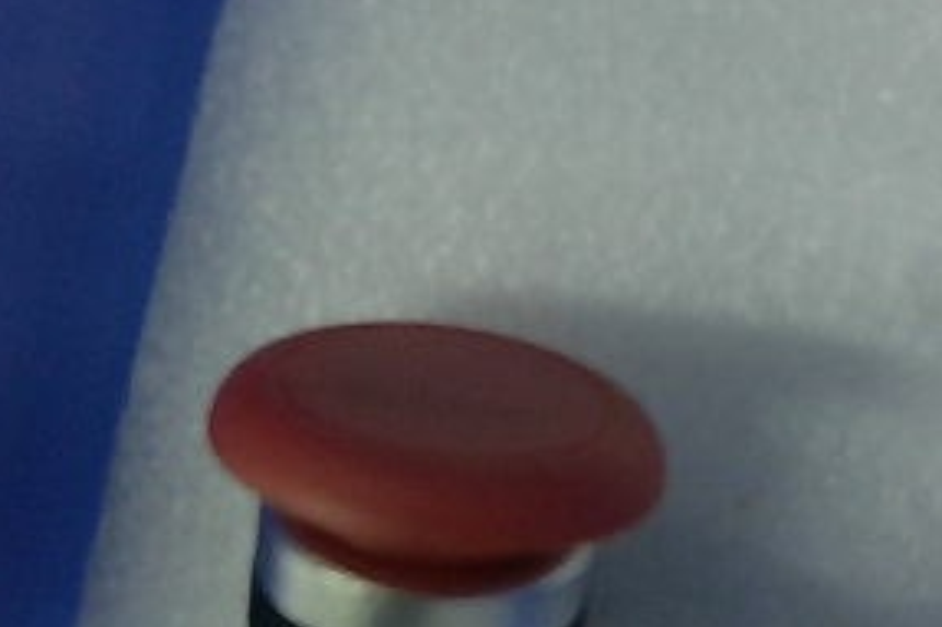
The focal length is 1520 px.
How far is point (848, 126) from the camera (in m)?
0.149
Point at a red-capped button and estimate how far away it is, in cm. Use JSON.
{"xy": [434, 457], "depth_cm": 12.6}
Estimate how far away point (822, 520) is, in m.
0.157
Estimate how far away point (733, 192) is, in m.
0.152
